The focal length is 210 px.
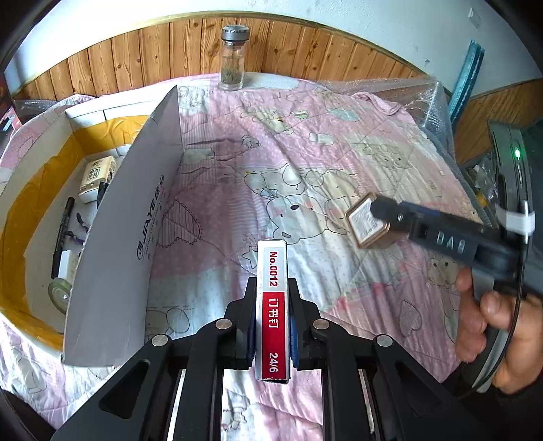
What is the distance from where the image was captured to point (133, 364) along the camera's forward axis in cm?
5.1

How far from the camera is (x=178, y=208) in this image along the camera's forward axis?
0.817 feet

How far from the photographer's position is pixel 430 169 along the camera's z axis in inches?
17.03

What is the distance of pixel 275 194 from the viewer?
0.28 m

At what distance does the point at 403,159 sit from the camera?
1.366ft

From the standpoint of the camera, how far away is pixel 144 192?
6.59 inches

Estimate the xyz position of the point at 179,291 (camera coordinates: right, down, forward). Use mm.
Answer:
(-96, 64, 197)

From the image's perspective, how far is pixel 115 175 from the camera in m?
0.11

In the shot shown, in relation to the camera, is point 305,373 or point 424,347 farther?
point 424,347

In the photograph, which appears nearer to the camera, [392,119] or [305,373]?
[305,373]

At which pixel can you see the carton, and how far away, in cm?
[115,237], 12.3 cm

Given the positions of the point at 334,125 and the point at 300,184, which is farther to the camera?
the point at 334,125

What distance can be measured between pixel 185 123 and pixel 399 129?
2.011 ft

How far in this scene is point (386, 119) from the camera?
0.54 m

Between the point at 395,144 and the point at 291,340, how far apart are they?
0.57 metres

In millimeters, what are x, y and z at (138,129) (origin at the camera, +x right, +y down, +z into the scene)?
(-205, -155, 246)

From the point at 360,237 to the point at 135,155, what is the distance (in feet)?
0.73

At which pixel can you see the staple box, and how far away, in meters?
(273, 305), 0.089 meters

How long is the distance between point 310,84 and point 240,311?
681 millimetres
